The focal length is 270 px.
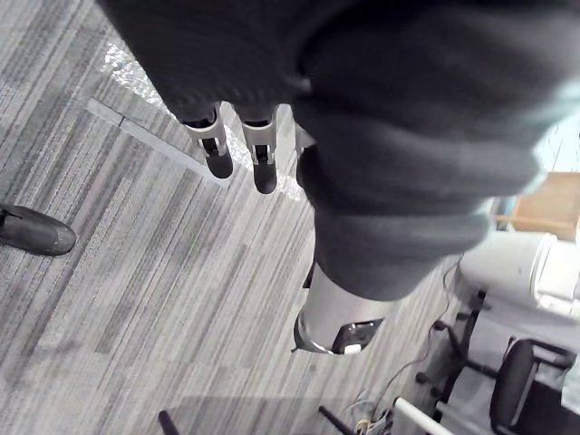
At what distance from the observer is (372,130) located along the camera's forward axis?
0.056 m

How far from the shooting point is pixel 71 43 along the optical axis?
1.590 ft

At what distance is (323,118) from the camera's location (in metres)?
0.062

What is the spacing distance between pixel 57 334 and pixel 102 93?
0.480 metres

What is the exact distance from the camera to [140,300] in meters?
0.632

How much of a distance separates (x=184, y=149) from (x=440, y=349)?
2.016m

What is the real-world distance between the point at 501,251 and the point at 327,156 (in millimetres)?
1885

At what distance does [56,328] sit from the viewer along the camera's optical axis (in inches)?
21.38

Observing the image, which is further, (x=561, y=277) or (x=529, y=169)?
(x=561, y=277)

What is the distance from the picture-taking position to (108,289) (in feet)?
1.928

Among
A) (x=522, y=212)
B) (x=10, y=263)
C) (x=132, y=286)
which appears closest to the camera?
(x=10, y=263)

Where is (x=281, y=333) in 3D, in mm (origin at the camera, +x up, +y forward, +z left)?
(-349, 921, 55)

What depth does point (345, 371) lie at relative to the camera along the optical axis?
119.7 cm

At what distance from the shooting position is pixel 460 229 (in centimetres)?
6.6

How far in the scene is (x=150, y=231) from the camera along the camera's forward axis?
617 millimetres

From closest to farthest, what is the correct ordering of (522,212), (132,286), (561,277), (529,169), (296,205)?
(529,169) < (132,286) < (296,205) < (561,277) < (522,212)

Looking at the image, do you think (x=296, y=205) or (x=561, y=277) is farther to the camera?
(x=561, y=277)

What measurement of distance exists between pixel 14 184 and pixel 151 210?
0.722ft

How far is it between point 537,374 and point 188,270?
206.0cm

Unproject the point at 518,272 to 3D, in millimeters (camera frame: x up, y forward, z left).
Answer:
(-235, 1494, -1195)

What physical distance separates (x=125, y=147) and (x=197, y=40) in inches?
23.78

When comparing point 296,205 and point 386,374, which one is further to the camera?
point 386,374

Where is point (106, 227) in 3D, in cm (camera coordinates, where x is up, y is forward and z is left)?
(0.2, 56.4, 39.2)
